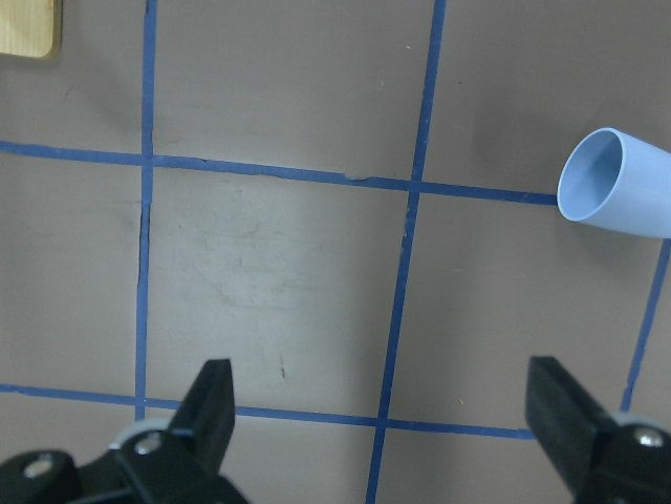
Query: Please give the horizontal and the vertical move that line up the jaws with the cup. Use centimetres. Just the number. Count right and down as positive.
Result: (18.6, -3.2)
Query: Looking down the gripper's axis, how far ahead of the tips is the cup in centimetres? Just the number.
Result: 22.7
